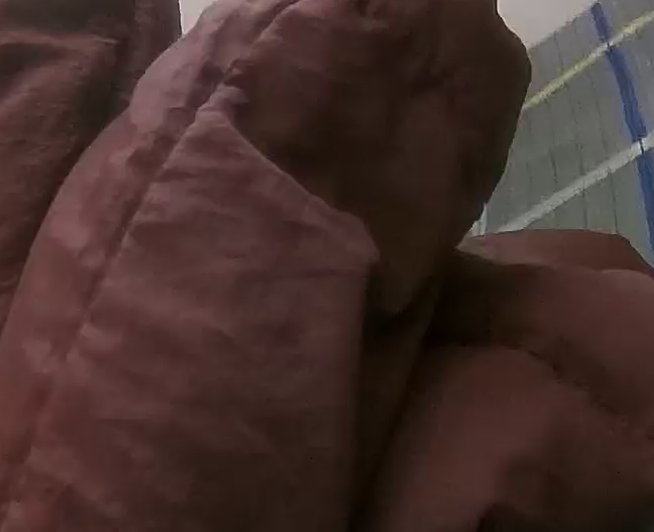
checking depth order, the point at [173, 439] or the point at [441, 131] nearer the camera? the point at [173, 439]
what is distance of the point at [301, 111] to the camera about 8.6 cm
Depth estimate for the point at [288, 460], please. about 7.1 cm
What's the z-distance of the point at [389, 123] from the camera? about 9.0 cm
